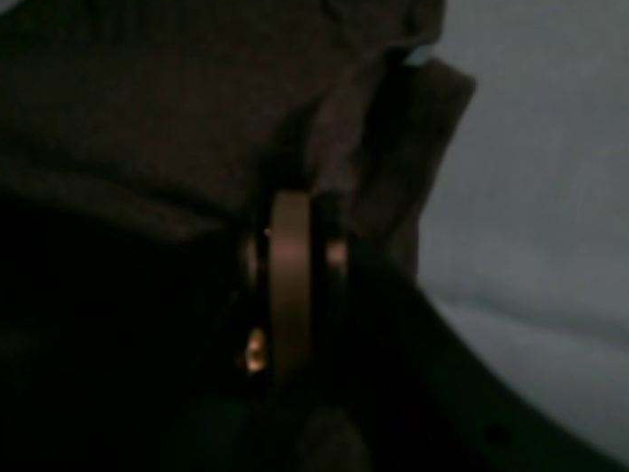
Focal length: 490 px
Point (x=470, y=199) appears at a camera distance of 21 cm.
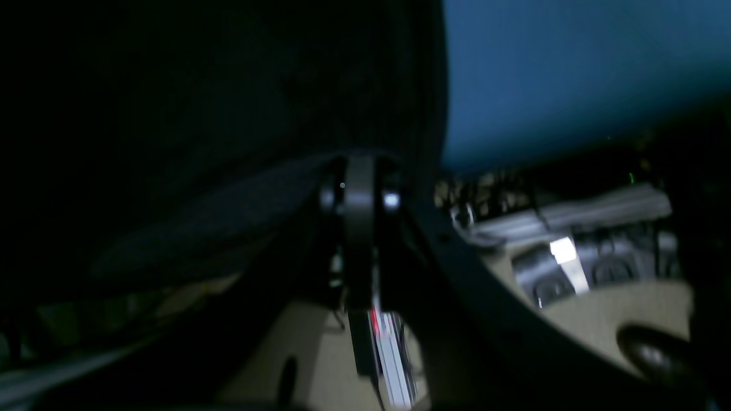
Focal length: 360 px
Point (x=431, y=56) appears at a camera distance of 20 cm.
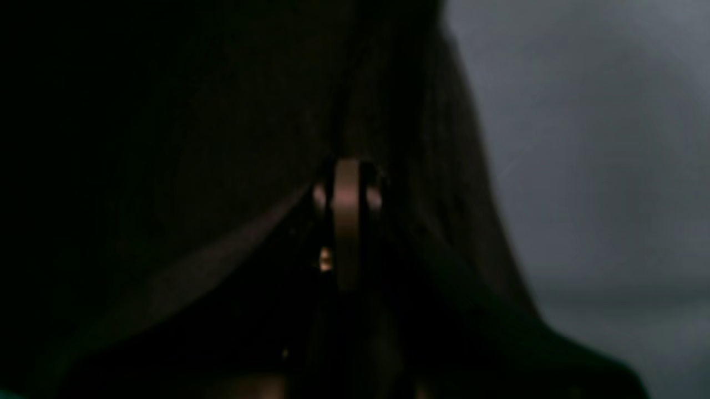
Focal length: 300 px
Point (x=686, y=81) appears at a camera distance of 13 cm.
